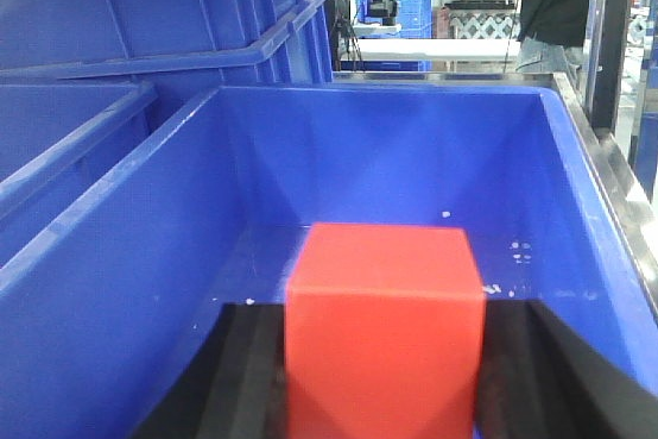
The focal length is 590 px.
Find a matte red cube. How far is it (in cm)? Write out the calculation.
Pixel: (386, 302)
Opposite edges: (285, 336), (480, 347)
Apparent span = sqrt((480 - 285)**2 + (347 - 336)**2) = 195 px
Real span ~ 3.5 cm
Depth = focal length * real span / apparent span = 590 * 3.5 / 195 = 10.6 cm
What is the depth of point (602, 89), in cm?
90.1
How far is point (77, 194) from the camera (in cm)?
50.3
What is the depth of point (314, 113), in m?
0.607
